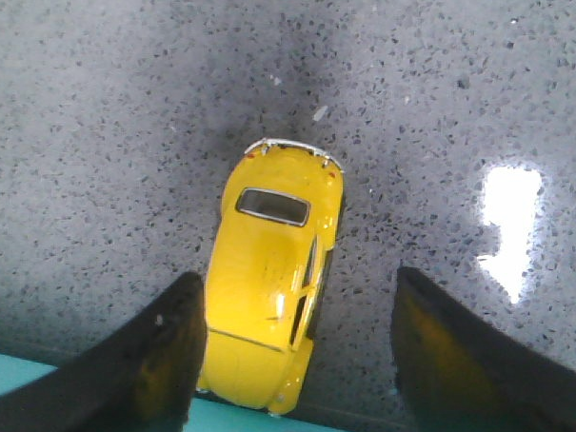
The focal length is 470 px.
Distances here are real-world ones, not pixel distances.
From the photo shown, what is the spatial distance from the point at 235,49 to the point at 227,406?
0.148 metres

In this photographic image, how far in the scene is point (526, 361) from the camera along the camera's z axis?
0.073 metres

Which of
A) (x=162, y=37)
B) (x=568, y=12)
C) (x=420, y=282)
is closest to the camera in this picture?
(x=420, y=282)

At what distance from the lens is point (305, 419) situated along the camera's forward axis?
8.02 inches

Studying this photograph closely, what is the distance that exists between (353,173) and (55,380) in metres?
0.138

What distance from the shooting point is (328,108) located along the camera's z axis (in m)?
0.184

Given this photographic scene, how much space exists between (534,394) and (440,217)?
0.124m

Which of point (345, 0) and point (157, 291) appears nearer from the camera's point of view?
point (345, 0)

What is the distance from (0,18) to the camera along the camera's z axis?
20.8 centimetres

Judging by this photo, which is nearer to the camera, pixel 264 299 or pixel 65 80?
pixel 264 299

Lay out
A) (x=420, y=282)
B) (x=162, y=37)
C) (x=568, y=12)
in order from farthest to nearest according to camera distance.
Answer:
(x=162, y=37) > (x=568, y=12) > (x=420, y=282)

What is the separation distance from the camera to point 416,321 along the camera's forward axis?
9.7cm

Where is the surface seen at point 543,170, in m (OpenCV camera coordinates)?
(0.093, -0.017, 0.171)

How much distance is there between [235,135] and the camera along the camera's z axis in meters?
0.193

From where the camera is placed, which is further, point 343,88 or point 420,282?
point 343,88

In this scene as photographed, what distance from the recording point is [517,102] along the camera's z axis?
16.9 centimetres

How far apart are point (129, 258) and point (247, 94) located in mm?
89

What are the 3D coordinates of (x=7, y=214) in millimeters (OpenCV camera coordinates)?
(-129, -1, 220)

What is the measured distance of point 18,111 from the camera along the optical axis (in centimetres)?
21.2

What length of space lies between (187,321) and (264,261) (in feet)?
0.214

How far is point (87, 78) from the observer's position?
203 mm

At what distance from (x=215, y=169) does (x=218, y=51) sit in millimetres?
48

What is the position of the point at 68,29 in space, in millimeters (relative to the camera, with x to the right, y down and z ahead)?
(-95, -81, 202)
